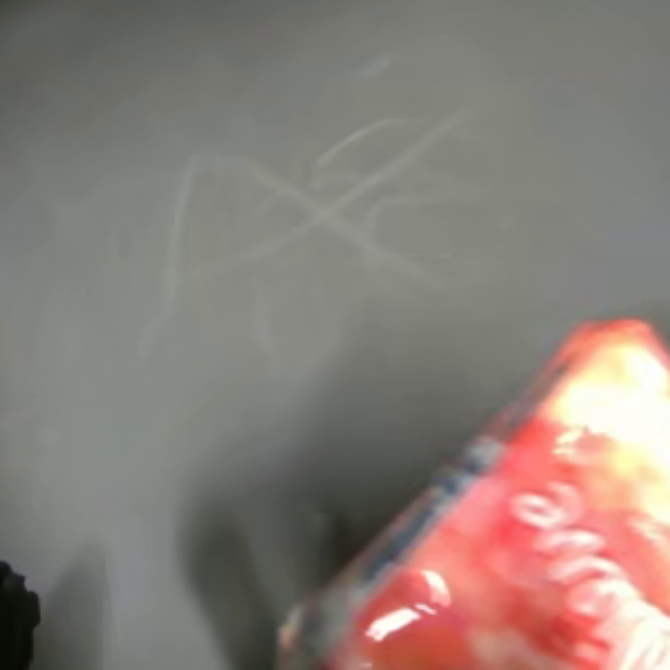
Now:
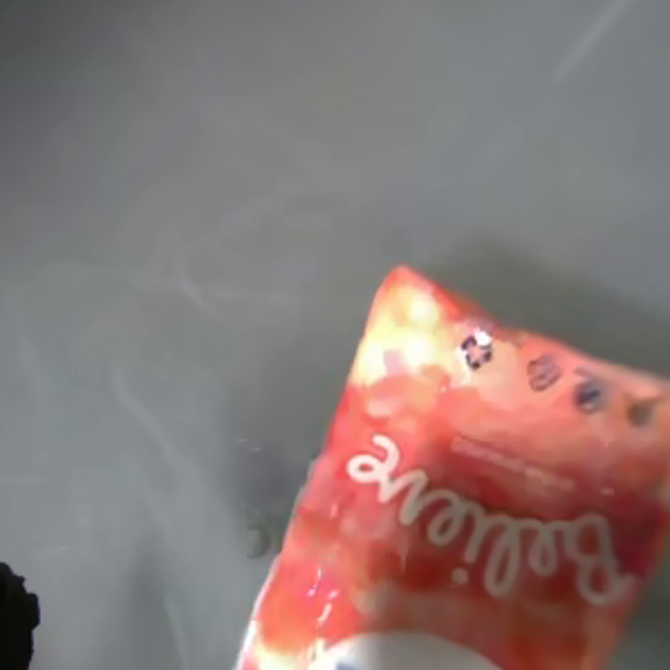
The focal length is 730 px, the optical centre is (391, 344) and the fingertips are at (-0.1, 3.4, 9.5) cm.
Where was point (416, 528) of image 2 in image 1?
[562, 588]
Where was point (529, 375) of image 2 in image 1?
out of view
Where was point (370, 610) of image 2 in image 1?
[488, 655]
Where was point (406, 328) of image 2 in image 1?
[622, 384]
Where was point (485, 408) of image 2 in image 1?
out of view
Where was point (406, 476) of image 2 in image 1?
[574, 533]
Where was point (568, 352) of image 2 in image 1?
out of view
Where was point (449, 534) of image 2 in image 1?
[590, 606]
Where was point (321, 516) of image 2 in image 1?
[467, 541]
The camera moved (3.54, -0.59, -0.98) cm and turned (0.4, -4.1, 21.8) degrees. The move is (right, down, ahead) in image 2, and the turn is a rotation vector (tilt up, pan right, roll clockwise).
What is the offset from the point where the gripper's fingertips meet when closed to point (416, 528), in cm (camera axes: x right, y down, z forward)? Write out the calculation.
Match in image 1: (562, 588)
Lens distortion: small
With the camera's turn undone = (562, 588) rotated by (-0.4, 4.1, -21.8) degrees = (700, 506)
Parallax in x = 700 - 416 = 284 px
Pixels from centre = 700 - 391 = 309 px
Depth = (focal length × move right - pixels from centre × move ahead) / parallax = (730 × 3.54 - 309 × (-0.98)) / 284 = (2584.2 - (-302.82)) / 284 = 2887.02 / 284 = 10.2 cm
Right of the camera = (x - centre x) × depth / focal length = (416 - 391) × 10.2 / 730 = 0.3 cm
Down from the camera = (y - centre y) × depth / focal length = (528 - 344) × 10.2 / 730 = 2.6 cm
Offset = (right, down, depth) - fingertips = (0.3, 2.6, 10.2) - (-0.1, 3.4, 9.5) = (0.4, -0.8, 0.7) cm
If I closed now, would that point be between the fingertips? maybe
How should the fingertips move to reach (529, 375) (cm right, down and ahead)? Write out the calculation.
Match in image 1: out of view, so can't triangulate
Depth by eye ≈ 10.2 cm
Right of the camera = (x - centre x) × depth / focal length = (529 - 391) × 10.2 / 730 = 1.9 cm
Down from the camera = (y - centre y) × depth / focal length = (375 - 344) × 10.2 / 730 = 0.4 cm
Offset = (right, down, depth) - fingertips = (1.9, 0.4, 10.2) - (-0.1, 3.4, 9.5) = (2.0, -3.0, 0.7) cm
If I closed now, would that point be between the fingertips? no
